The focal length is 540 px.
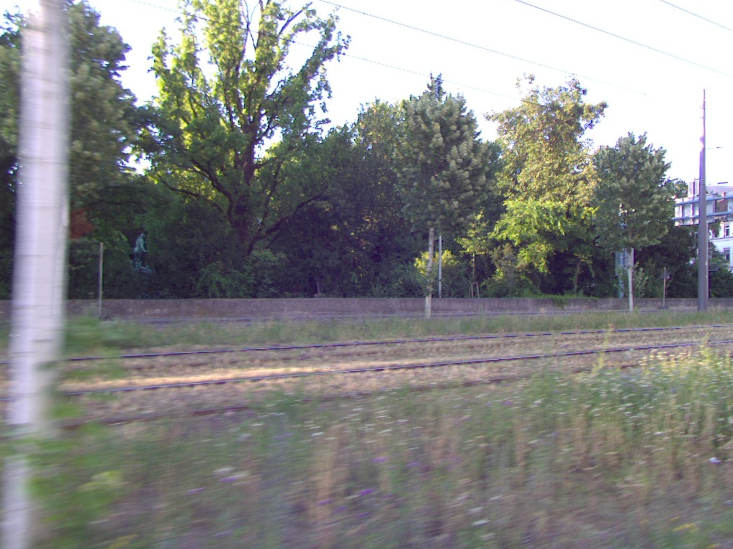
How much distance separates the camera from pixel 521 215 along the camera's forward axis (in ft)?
121

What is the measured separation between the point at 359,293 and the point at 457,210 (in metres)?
12.4

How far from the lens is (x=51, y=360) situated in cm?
829

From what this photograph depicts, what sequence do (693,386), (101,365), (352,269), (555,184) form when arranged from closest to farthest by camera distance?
(693,386), (101,365), (352,269), (555,184)

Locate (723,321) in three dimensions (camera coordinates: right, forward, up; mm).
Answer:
(12052, 18162, -1515)

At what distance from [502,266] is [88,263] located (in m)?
23.3

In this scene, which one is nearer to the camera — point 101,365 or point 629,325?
point 101,365

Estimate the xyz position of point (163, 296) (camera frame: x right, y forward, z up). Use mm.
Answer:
(-8670, 23096, -919)

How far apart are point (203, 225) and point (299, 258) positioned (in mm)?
5626

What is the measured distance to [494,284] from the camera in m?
35.6

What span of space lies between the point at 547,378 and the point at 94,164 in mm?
10142

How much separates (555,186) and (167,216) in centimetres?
2838

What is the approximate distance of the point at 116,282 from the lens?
75.7 feet

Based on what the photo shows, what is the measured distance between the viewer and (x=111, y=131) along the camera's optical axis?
455 inches

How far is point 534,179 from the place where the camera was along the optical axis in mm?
41904

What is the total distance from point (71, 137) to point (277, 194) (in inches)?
660

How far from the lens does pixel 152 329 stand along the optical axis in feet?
40.3

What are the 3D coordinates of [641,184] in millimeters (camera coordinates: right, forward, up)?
(10693, 20908, 3373)

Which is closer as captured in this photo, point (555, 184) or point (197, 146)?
point (197, 146)

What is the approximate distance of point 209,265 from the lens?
25072mm

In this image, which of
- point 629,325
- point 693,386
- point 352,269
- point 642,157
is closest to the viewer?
point 693,386

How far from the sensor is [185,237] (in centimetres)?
2473
